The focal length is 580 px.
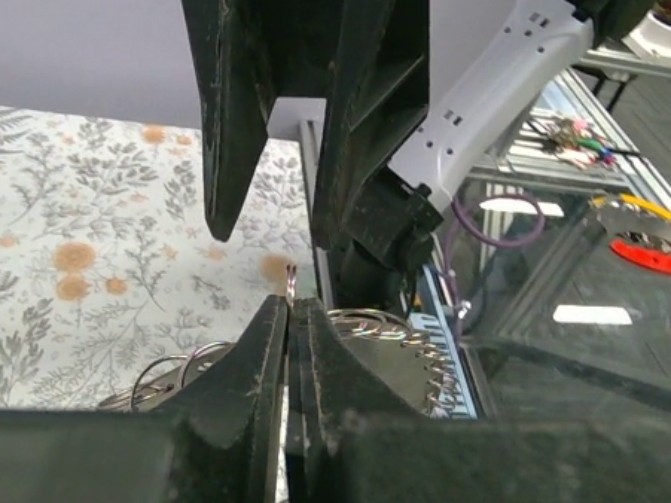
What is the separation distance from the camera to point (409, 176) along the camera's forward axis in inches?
19.68

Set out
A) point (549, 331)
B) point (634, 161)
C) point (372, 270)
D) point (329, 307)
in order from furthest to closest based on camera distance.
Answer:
point (634, 161), point (549, 331), point (329, 307), point (372, 270)

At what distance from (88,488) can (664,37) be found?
1.534 m

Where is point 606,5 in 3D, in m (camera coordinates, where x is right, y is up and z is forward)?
(0.211, 0.192, 0.456)

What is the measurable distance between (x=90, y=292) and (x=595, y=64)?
1191 mm

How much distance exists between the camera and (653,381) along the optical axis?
0.623m

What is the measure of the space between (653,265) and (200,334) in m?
0.583

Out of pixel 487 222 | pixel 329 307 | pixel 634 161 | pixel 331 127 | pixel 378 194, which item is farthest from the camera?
pixel 634 161

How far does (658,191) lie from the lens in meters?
0.922

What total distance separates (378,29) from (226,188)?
0.224 ft

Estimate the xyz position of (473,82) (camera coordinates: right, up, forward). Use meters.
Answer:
(0.116, 0.143, 0.491)

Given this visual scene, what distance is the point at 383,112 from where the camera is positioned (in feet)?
0.705

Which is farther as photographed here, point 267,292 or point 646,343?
point 646,343

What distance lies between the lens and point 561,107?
1.057 meters

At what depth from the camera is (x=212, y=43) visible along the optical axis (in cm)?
17.9

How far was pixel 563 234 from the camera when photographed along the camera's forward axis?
0.776 meters

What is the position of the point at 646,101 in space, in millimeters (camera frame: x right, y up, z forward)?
(1807, 872, 3432)

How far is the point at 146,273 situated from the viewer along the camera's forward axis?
558mm

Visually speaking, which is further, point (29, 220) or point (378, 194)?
point (29, 220)

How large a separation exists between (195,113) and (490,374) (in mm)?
505

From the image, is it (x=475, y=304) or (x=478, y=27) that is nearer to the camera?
(x=475, y=304)

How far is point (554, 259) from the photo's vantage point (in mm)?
731

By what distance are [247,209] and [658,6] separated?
1167 mm
